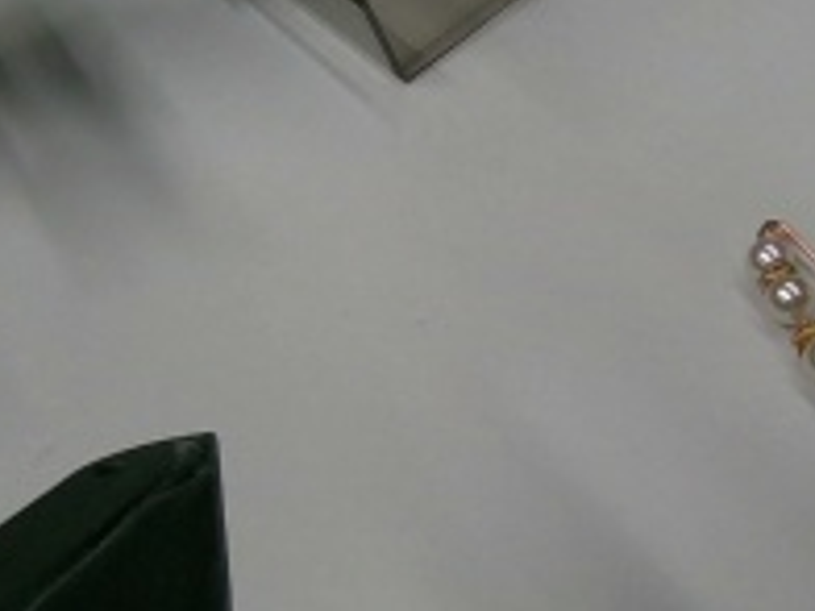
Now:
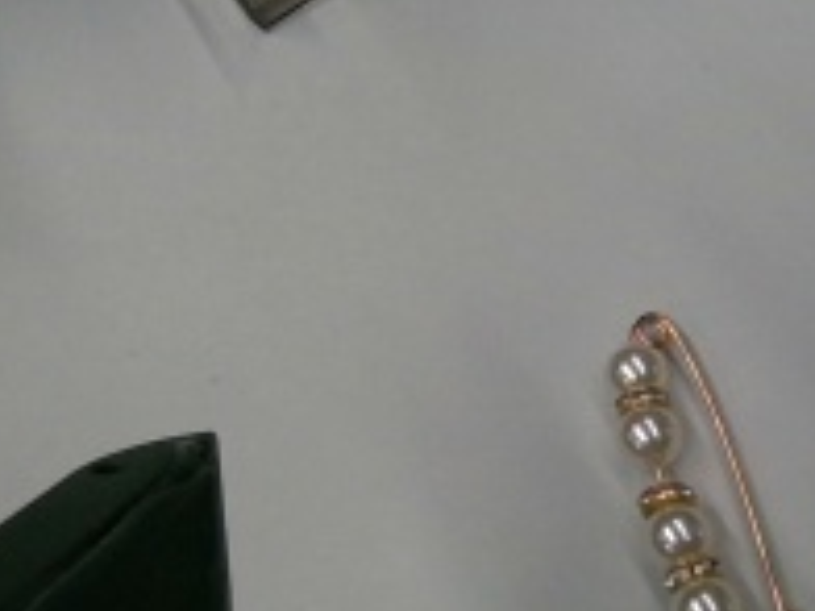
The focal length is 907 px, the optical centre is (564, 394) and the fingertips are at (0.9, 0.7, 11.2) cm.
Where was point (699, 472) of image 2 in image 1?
out of view
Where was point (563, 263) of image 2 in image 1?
[693, 201]
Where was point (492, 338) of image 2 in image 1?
[647, 257]
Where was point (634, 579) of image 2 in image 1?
[797, 395]
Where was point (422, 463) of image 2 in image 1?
[607, 348]
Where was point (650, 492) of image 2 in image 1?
[801, 330]
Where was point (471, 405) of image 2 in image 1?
[640, 303]
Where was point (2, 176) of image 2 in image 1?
[206, 206]
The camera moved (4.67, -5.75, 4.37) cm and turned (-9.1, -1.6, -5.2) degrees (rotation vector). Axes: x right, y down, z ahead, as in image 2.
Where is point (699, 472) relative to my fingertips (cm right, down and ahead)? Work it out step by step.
Match in image 1: out of view, so can't triangulate
Estimated depth: about 15.9 cm
Right of the camera = (x - centre x) * depth / focal length = (699 - 564) * 15.9 / 907 = 2.4 cm
Down from the camera = (y - centre y) * depth / focal length = (472 - 394) * 15.9 / 907 = 1.4 cm
Offset = (right, down, depth) - fingertips = (2.4, 1.4, 15.9) - (0.9, 0.7, 11.2) = (1.5, 0.7, 4.7) cm
Is that point where the fingertips would close? no
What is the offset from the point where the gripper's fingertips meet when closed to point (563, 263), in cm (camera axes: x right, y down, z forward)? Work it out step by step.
Match in image 1: (693, 201)
Lens distortion: small
Without the rotation = (693, 201) rotated by (9.1, 1.6, 5.2) degrees = (750, 57)
Disparity in y = 57 - 263 = -206 px
Pixels from centre = 57 - 394 = -337 px
Depth = (focal length * move down - pixels from centre * move ahead) / disparity = (907 * (-5.75) - (-337) * 4.37) / (-206) = (-5215.25 - (-1472.69)) / (-206) = -3742.56 / (-206) = 18.2 cm
Right of the camera = (x - centre x) * depth / focal length = (563 - 564) * 18.2 / 907 = 0.0 cm
Down from the camera = (y - centre y) * depth / focal length = (263 - 394) * 18.2 / 907 = -2.6 cm
Offset = (right, down, depth) - fingertips = (0.0, -2.6, 18.2) - (0.9, 0.7, 11.2) = (-0.9, -3.3, 7.0) cm
Is that point where the fingertips would close? no
